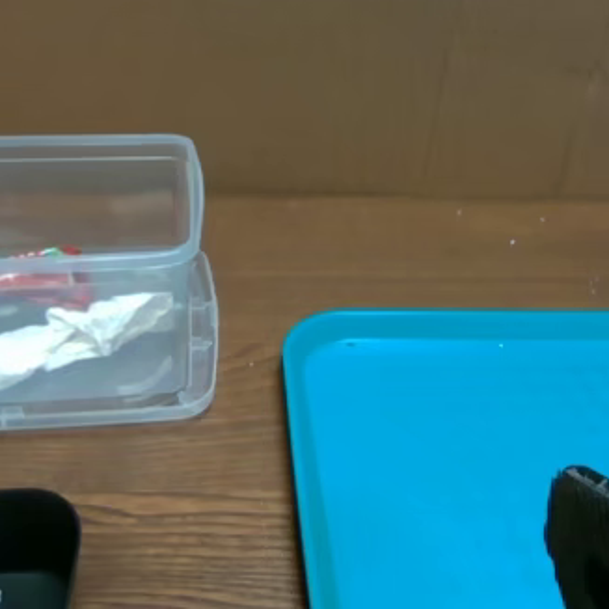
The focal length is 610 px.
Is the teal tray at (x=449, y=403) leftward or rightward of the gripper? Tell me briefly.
Measured against the claw, the teal tray at (x=449, y=403) lies right.
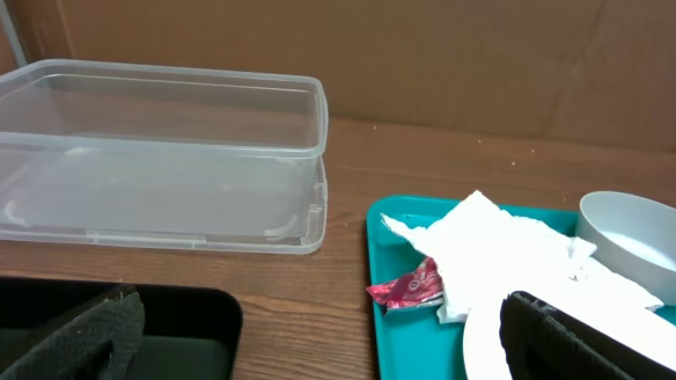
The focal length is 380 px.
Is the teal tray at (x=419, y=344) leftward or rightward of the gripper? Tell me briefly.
Measured against the claw, the teal tray at (x=419, y=344) lies right.
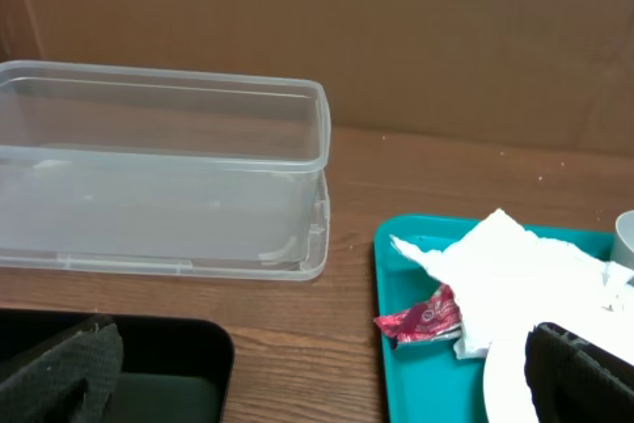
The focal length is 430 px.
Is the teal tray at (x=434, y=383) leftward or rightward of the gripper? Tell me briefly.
Measured against the claw, the teal tray at (x=434, y=383) lies right.
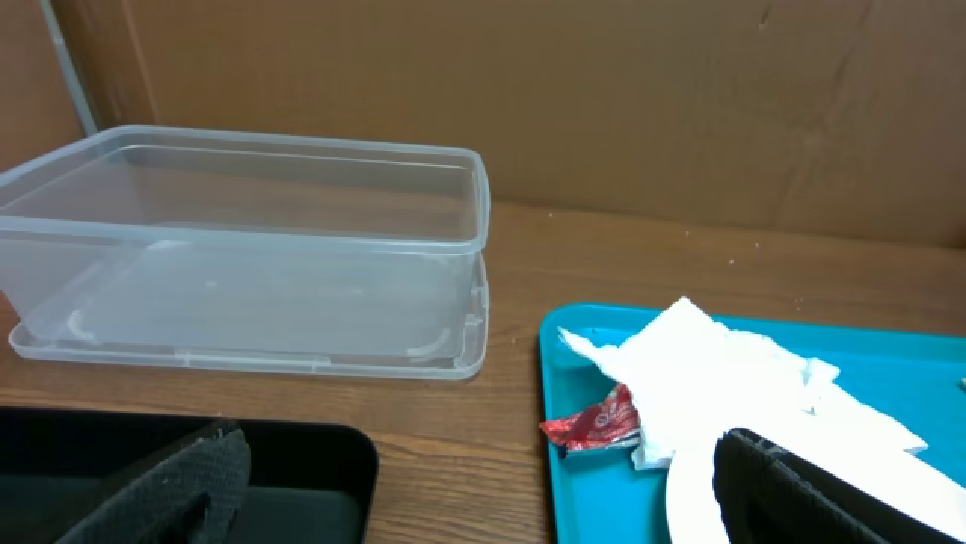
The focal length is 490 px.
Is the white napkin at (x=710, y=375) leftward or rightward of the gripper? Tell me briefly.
Measured against the claw, the white napkin at (x=710, y=375) lies right.
